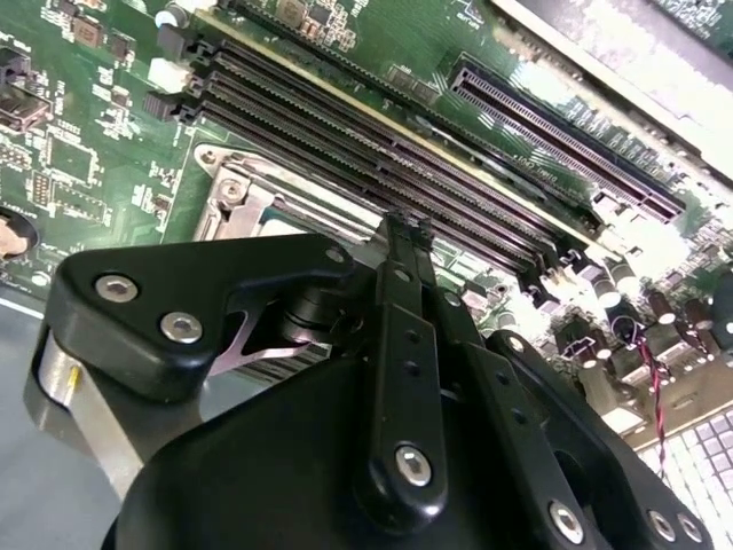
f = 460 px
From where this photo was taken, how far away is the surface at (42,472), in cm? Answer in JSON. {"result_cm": 17.7}
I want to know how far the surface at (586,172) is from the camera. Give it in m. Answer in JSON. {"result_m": 0.142}
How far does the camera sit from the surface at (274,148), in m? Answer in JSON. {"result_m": 0.151}
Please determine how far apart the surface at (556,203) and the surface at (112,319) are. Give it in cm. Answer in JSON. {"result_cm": 12.9}
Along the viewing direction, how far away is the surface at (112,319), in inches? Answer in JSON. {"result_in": 2.6}
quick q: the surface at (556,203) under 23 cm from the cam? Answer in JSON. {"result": true}
